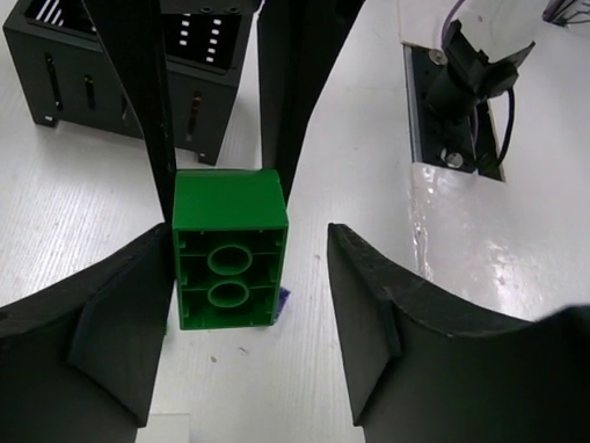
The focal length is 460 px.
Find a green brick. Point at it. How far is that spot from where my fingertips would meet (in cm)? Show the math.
Where the fingertips would meet: pixel (249, 233), depth ~ 14.9 cm
Green brick: pixel (230, 226), depth ~ 12.1 cm
Forward = object depth - fingertip depth = 12.1 - 14.9 = -2.8 cm
Right of the fingertips ~ -0.4 cm
Down from the fingertips ~ -0.5 cm
Distance = sqrt(forward**2 + right**2 + down**2) = sqrt((-2.8)**2 + (-0.4)**2 + (-0.5)**2) = 2.9 cm
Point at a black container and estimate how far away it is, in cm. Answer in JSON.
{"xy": [64, 70], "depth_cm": 37.9}
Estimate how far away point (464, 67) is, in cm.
50.0
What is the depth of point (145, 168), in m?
0.463
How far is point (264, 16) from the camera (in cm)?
15.8
